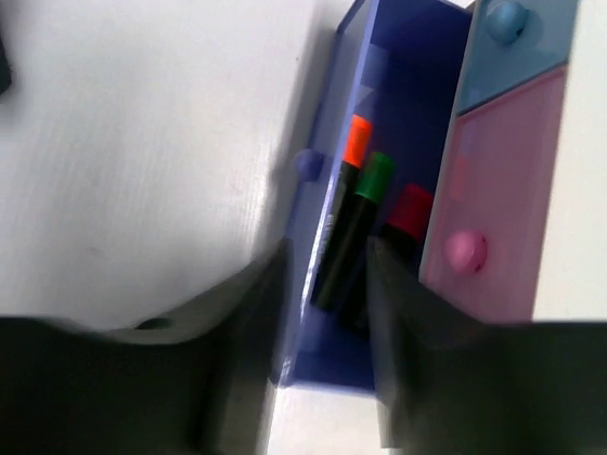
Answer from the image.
* **the blue drawer at (521, 40) L-R distance from jaws:** 3 inches right
* **required lateral move for the dark-blue drawer at (401, 38):** right
* **depth of the blue drawer at (521, 40):** 8 inches
* **the dark-blue drawer at (401, 38) along-axis offset from the jaw tips:** 7 inches
